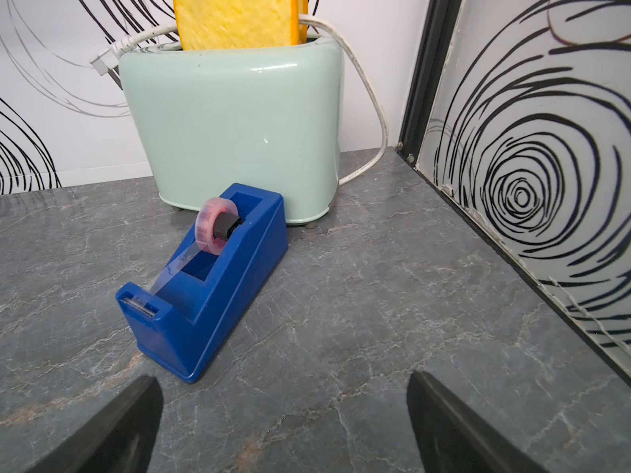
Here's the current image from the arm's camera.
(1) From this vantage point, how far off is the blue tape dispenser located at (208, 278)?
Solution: The z-distance from the camera to the blue tape dispenser located at (208, 278) is 19.7 centimeters.
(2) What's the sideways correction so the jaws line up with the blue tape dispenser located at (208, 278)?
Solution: Centering the tool tip on the blue tape dispenser located at (208, 278) calls for a sideways translation of 5.8 centimeters to the left.
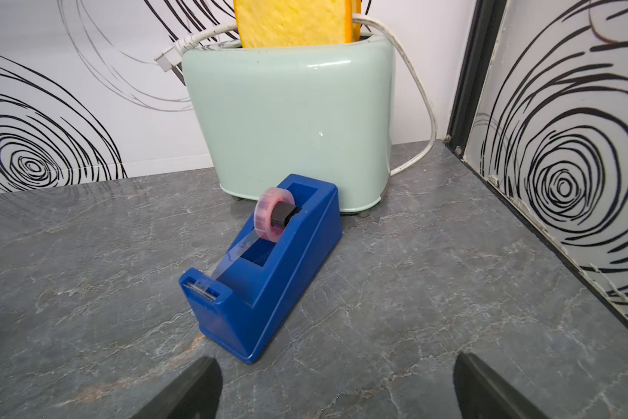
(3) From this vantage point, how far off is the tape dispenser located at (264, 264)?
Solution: The z-distance from the camera to the tape dispenser located at (264, 264) is 19.8 centimeters.
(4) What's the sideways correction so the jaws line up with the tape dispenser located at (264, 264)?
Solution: Centering the tool tip on the tape dispenser located at (264, 264) calls for a sideways translation of 5.9 centimeters to the left.
